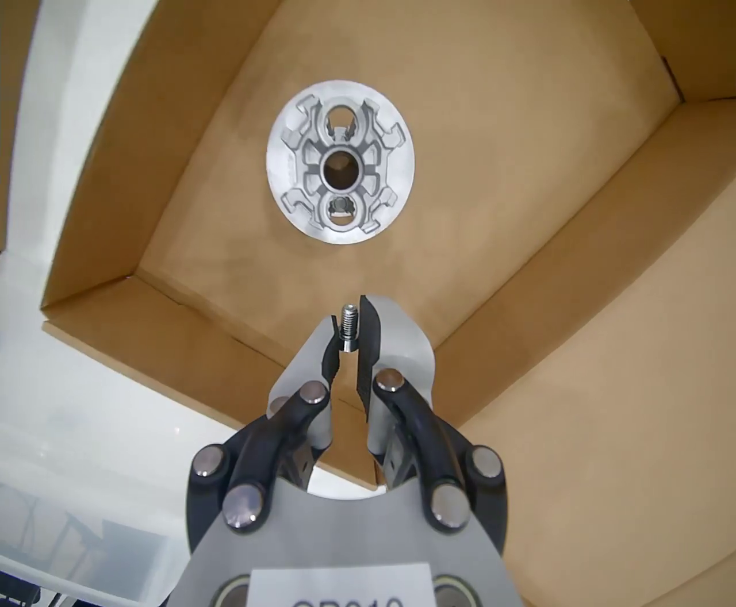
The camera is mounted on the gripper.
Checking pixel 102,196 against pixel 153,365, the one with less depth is pixel 102,196.
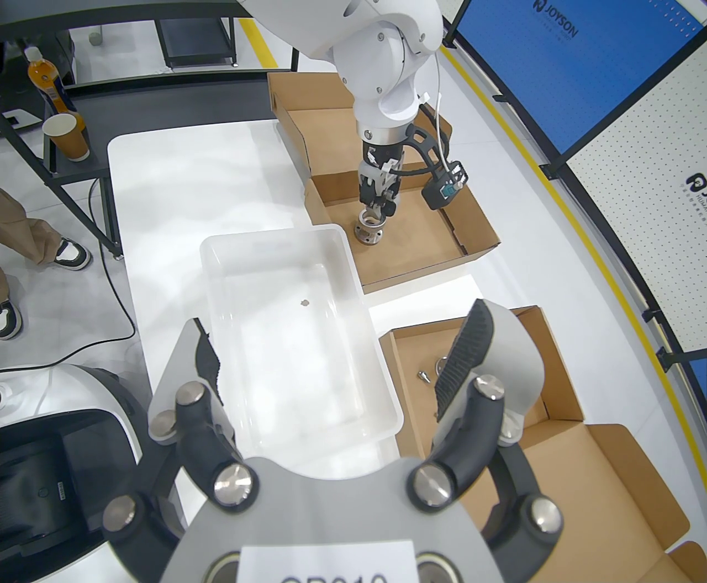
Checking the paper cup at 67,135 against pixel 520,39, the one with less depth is the paper cup at 67,135.
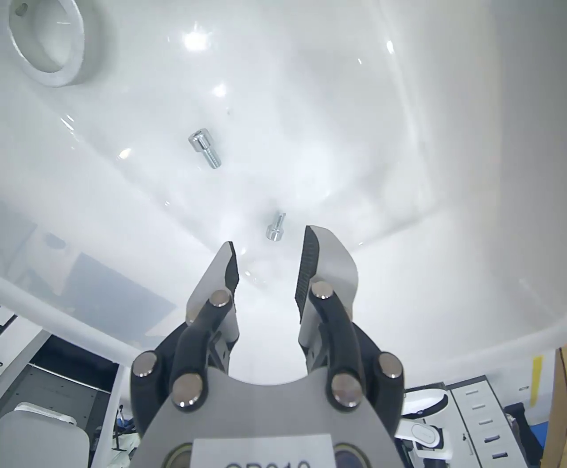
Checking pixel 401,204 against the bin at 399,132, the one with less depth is the bin at 399,132.
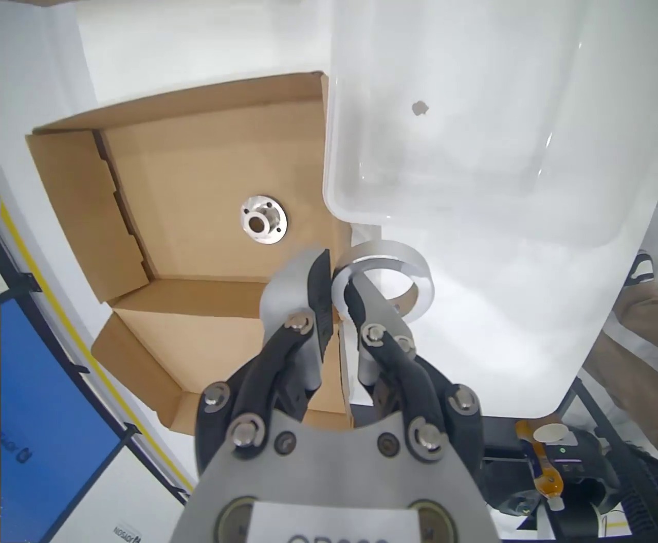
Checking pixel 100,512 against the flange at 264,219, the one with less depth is the flange at 264,219.
